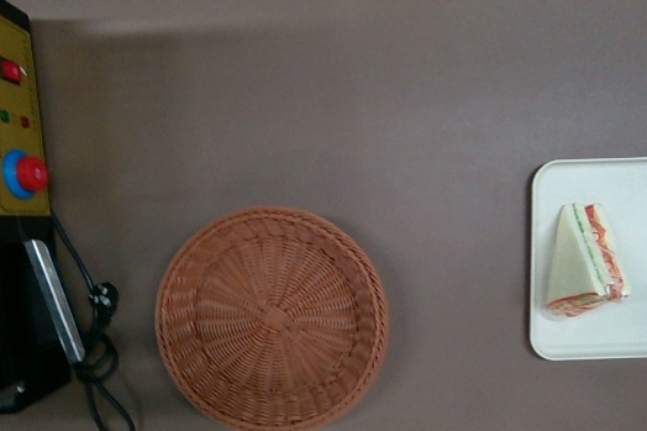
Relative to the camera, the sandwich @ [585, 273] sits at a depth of 23 inches.
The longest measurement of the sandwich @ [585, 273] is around 5 inches.
